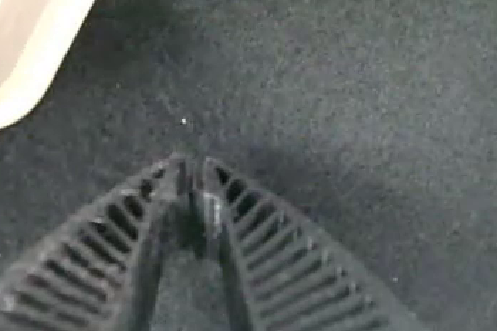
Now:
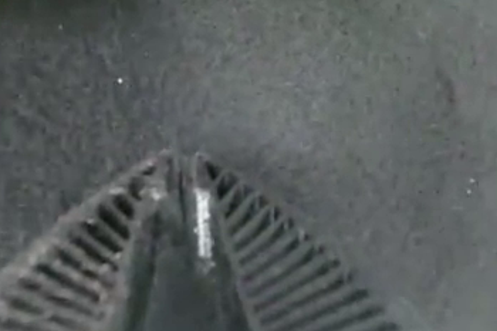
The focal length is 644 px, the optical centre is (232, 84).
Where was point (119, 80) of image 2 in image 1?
[183, 120]
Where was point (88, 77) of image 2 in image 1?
[153, 125]
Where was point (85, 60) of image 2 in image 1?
[147, 110]
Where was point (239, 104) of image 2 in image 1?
[304, 114]
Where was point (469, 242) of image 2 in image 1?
out of view
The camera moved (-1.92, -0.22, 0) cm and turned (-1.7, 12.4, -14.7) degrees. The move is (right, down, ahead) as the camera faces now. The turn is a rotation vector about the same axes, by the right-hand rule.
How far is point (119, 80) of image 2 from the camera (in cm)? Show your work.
Match in image 1: (183, 120)
Lens distortion: small
Corrected for the turn = (183, 120) rotated by (1.7, -12.4, 14.7) degrees = (34, 70)
Disparity in x = 34 - 119 = -85 px
Pixels from centre = 34 - 232 = -198 px
Depth = (focal length * move right - pixels from centre * move ahead) / disparity = (644 * (-1.92) - (-198) * 0) / (-85) = (-1236.48 - 0) / (-85) = -1236.48 / (-85) = 14.5 cm
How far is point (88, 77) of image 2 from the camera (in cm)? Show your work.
Match in image 1: (153, 125)
Lens distortion: small
Corrected for the turn = (153, 125) rotated by (1.7, -12.4, 14.7) degrees = (1, 67)
Disparity in x = 1 - 88 = -87 px
Pixels from centre = 1 - 232 = -231 px
Depth = (focal length * move right - pixels from centre * move ahead) / disparity = (644 * (-1.92) - (-231) * 0) / (-87) = (-1236.48 - 0) / (-87) = -1236.48 / (-87) = 14.2 cm
